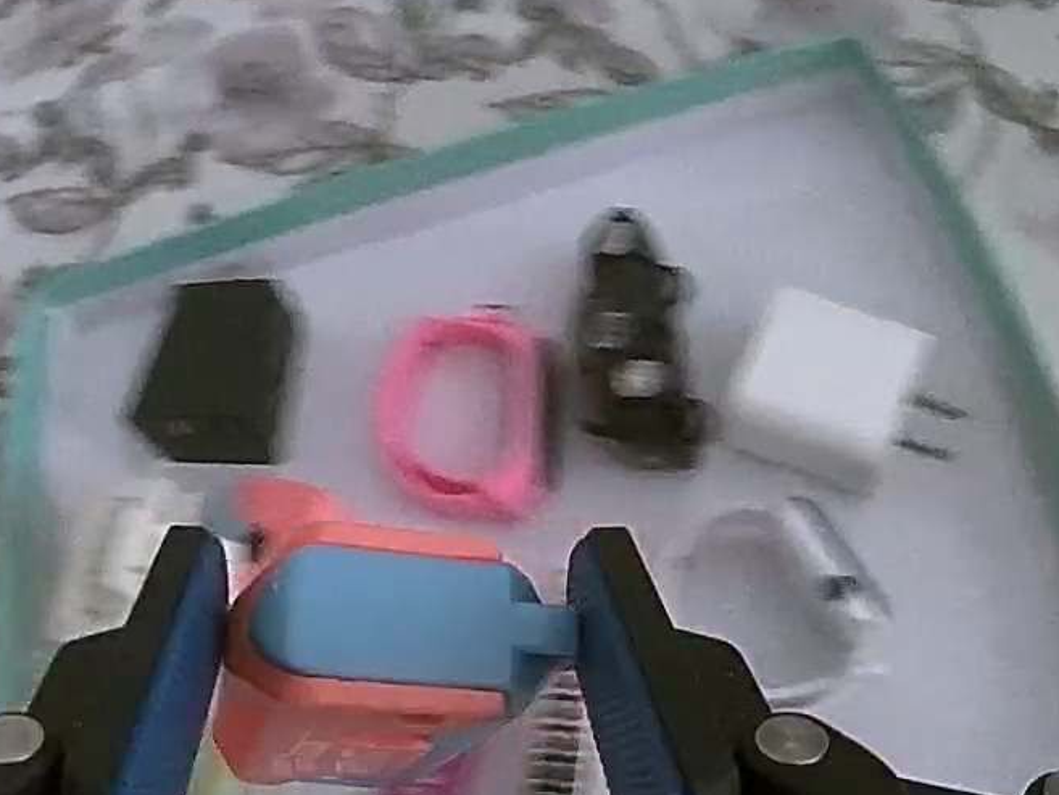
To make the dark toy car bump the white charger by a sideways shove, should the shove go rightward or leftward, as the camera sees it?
Rightward.
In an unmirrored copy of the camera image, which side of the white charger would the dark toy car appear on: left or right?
Left.
